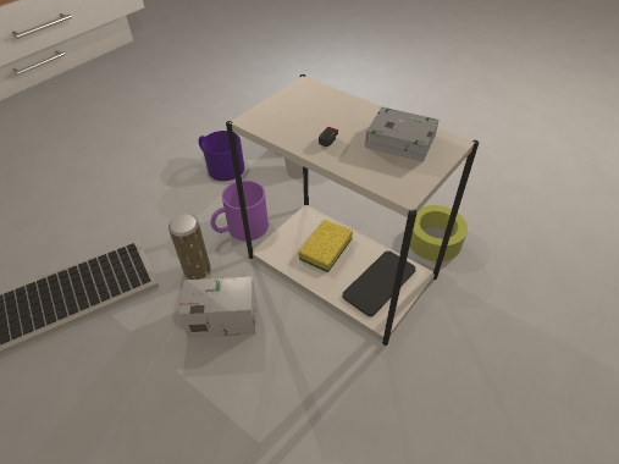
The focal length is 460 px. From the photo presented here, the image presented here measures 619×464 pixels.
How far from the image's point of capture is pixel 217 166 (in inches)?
41.87

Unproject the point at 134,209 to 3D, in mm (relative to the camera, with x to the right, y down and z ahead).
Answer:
(-389, -51, 1033)

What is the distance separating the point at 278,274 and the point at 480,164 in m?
0.582

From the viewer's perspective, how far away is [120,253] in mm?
922

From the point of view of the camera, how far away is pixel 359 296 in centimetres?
83.7

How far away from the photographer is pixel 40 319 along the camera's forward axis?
0.823 meters

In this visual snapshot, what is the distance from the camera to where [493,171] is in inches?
43.48

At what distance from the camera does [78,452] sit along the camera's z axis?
680 millimetres

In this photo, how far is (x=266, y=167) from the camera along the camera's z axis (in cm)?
112.6

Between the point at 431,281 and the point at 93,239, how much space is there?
27.46 inches

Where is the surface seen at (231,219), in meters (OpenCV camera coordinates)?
(-0.156, -0.026, 0.927)

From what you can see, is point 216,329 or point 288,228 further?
point 288,228

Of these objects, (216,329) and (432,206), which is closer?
(216,329)

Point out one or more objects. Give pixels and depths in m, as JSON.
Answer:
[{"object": "sponge", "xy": [325, 246], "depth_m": 0.899}, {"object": "phone", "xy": [376, 283], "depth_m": 0.855}, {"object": "keyboard", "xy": [43, 307], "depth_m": 0.837}]

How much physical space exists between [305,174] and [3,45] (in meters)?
0.877

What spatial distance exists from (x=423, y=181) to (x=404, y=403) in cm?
35.6

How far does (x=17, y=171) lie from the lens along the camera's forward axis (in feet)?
3.708
